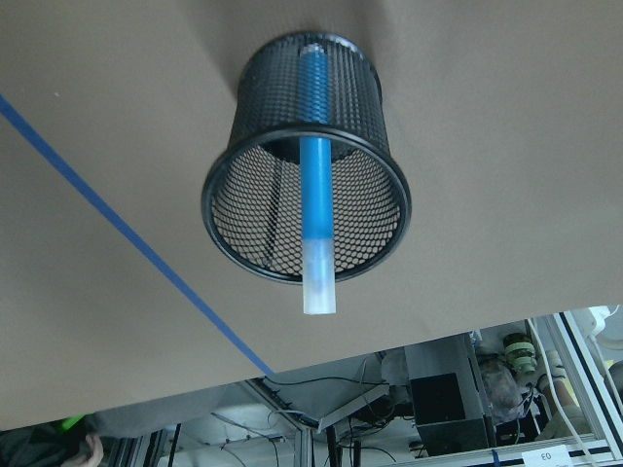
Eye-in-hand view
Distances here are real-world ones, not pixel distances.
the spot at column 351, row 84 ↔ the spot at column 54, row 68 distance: 6.6 inches.
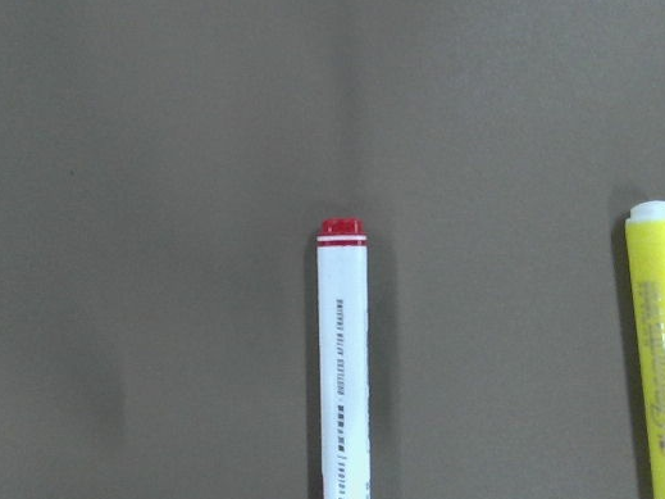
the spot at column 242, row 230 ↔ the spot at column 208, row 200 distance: 0.6 inches.
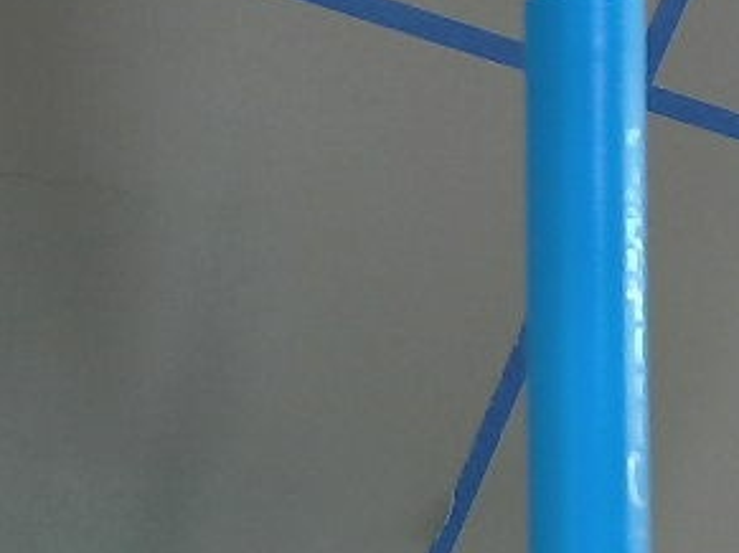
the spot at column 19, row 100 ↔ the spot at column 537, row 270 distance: 11.7 inches.
